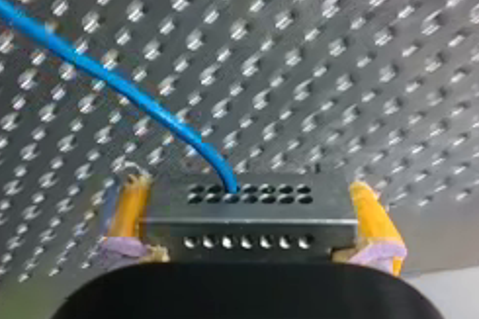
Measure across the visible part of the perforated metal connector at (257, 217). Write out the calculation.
Physical size ~ 4.1 cm
Edges: (145, 217), (354, 217)
Apparent size = 354 - 145 = 209 px
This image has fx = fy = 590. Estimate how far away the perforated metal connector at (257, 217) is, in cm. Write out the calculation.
Distance from the camera = focal length * physical size / apparent size = 590 * 4.1 / 209 = 11.6 cm
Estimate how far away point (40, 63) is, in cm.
26.5
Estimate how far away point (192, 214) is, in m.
0.115
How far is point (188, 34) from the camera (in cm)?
25.6
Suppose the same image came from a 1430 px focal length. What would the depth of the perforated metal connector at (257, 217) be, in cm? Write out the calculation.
Distance from the camera = focal length * physical size / apparent size = 1430 * 4.1 / 209 = 28.1 cm
